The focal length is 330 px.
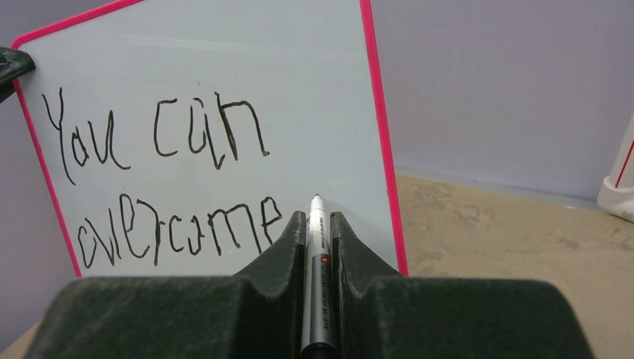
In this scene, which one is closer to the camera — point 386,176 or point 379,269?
point 379,269

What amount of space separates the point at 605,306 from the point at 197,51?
0.468m

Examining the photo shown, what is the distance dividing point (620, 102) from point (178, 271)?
52.3cm

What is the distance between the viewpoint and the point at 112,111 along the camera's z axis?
24.8 centimetres

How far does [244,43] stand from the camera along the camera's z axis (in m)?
0.210

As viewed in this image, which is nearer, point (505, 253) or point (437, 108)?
point (505, 253)

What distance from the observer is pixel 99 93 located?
0.248 metres

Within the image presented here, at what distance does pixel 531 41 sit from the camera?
15.74 inches

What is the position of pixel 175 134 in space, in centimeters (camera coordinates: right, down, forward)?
(-10.9, -3.6, 23.7)

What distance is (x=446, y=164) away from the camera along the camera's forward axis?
572 millimetres

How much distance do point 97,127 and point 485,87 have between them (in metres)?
0.471

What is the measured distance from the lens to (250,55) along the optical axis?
8.28 inches

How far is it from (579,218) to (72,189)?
0.589 metres

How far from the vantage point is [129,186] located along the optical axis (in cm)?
25.8

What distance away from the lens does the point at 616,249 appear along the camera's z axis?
1.283ft

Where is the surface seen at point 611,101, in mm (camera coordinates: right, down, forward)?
(352, -101, 393)

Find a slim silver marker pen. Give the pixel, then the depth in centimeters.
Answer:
(318, 246), 11.8 centimeters
